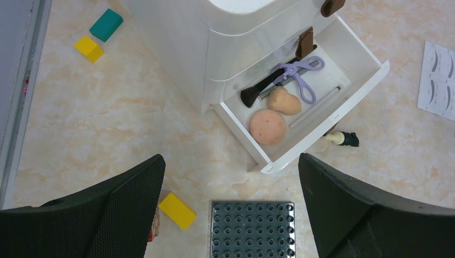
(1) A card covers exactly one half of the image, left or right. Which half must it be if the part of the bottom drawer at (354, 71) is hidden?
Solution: right
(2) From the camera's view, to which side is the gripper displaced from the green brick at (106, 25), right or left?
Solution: right
